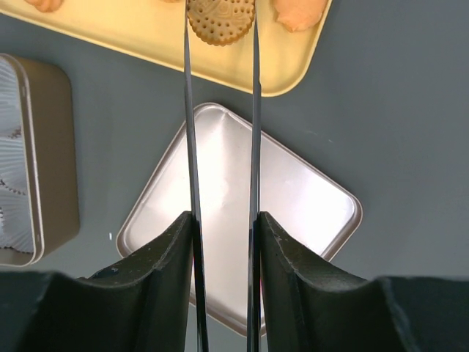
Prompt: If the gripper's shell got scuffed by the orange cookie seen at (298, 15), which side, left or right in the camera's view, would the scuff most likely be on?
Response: Right.

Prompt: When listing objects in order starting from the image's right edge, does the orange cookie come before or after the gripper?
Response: Before.

